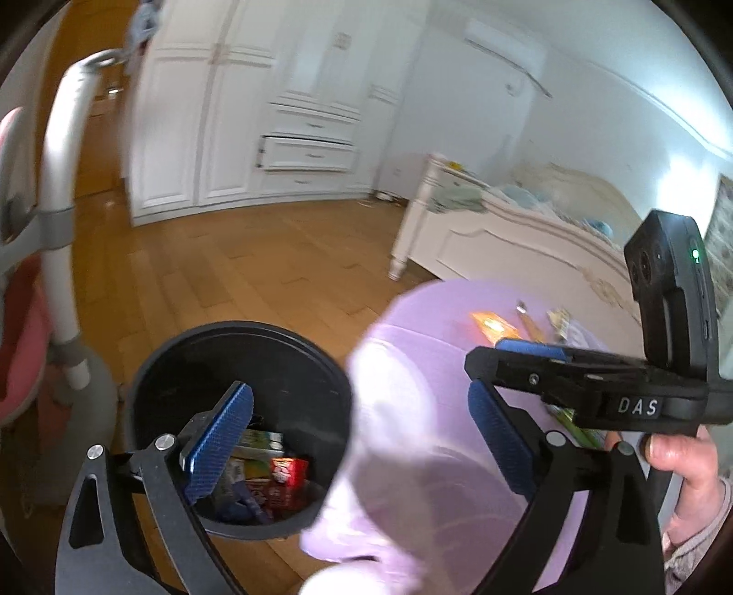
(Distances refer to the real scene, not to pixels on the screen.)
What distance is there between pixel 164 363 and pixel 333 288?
1025mm

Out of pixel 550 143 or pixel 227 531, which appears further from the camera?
pixel 550 143

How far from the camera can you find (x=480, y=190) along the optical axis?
108.5 centimetres

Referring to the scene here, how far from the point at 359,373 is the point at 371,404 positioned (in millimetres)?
31

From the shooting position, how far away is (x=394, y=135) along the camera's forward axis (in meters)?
2.39

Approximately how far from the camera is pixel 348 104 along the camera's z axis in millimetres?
1840

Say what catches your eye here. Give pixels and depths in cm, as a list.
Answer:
- green-and-white carton (261, 442): 43.6 cm
- red packet (289, 472): 37.9 cm
- round black trash bin (183, 362): 32.0 cm
- lilac-covered round worktop (412, 321): 29.1 cm

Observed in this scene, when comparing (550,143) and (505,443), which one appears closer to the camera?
(505,443)

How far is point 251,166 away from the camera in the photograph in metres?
1.65

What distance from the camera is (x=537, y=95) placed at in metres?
1.99

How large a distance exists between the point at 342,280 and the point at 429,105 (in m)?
2.16

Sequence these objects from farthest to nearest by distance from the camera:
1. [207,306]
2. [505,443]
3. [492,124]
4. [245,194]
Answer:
[492,124], [245,194], [207,306], [505,443]

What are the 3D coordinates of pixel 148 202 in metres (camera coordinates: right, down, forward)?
(-1.269, -0.617, 1.264)

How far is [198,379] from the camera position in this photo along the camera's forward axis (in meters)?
0.35

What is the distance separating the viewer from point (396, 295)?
138.7cm

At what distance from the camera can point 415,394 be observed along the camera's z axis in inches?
8.28

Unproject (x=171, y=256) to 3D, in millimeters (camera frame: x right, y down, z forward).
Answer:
(-925, -241, 1149)

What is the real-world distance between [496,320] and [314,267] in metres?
1.17
